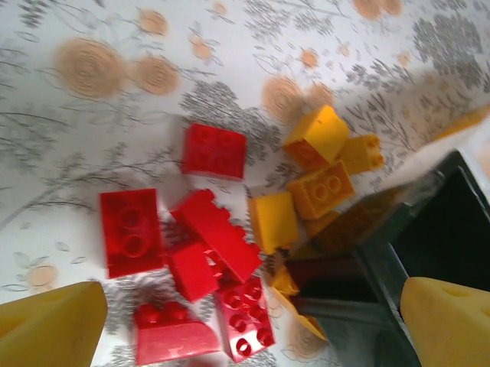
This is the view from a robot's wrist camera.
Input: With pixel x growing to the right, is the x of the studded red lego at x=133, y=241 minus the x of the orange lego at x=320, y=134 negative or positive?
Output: negative
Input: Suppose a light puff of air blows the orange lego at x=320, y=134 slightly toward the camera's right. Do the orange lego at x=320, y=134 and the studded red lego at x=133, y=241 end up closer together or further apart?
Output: further apart
